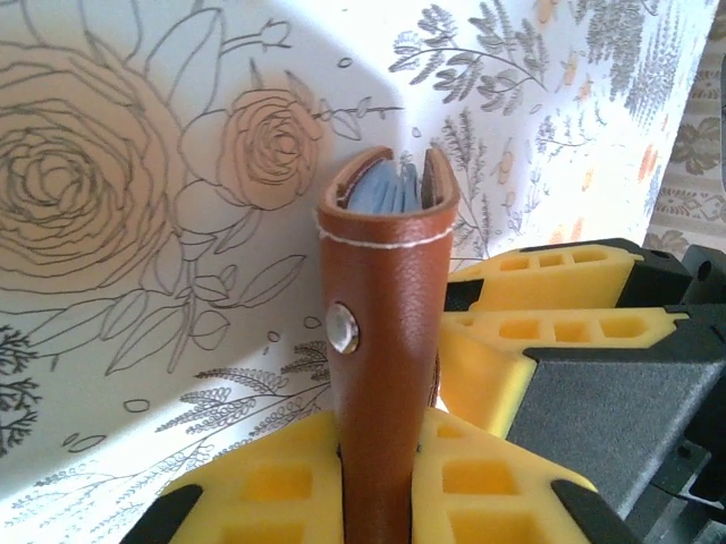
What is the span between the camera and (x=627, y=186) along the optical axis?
37.9cm

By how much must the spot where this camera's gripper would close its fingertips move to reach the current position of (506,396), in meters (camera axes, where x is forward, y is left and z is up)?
(0.009, -0.031, 0.005)

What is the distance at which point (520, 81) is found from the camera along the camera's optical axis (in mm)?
174

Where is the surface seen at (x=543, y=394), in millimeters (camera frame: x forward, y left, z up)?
(100, -40, -28)

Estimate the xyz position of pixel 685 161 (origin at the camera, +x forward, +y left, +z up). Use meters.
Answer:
(0.549, -0.401, 0.140)

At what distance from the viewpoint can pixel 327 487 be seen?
6.5 centimetres

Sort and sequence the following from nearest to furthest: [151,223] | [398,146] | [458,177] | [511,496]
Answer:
[511,496] → [151,223] → [398,146] → [458,177]

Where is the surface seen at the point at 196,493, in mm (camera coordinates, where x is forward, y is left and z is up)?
(61, 24, -31)

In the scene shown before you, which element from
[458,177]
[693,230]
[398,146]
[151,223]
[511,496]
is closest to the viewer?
[511,496]

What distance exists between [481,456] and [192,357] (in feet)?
0.207

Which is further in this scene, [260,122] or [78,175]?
[260,122]

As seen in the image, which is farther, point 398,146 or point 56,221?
point 398,146

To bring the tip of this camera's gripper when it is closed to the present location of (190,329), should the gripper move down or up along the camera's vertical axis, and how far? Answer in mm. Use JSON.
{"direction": "up", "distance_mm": 22}

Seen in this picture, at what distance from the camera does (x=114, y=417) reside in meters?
0.087

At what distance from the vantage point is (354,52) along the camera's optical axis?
0.347 ft

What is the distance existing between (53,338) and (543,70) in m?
0.197

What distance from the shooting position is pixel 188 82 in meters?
0.079

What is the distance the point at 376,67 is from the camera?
11.2 centimetres

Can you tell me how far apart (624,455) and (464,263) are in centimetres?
9.7

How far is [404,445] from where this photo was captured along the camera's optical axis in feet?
0.213

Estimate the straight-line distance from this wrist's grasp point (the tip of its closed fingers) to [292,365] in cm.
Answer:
3.7

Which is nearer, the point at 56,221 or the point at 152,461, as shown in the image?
the point at 56,221

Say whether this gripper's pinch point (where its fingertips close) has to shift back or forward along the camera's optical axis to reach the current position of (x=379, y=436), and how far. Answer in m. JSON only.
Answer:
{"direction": "back", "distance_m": 0.031}

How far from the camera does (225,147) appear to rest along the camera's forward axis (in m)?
0.088

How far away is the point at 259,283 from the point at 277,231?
1.3cm

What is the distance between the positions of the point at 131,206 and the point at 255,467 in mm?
49
